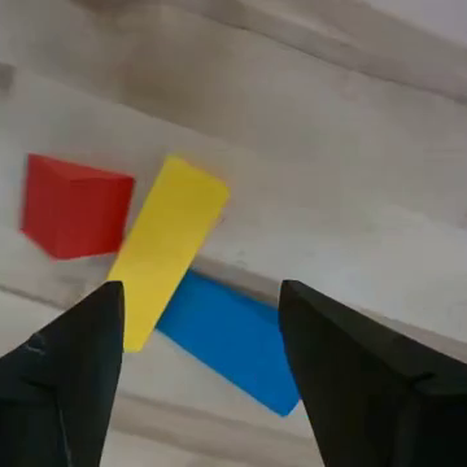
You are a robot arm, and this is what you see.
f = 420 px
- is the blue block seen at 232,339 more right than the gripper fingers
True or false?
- True.
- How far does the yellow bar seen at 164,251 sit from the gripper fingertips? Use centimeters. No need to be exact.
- 4 cm.
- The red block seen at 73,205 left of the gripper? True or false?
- True.
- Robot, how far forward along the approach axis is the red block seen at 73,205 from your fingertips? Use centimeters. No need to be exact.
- 5 cm.
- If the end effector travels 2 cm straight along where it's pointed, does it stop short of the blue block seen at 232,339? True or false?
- True.
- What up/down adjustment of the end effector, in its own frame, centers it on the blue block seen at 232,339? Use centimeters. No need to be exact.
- Down: 4 cm.
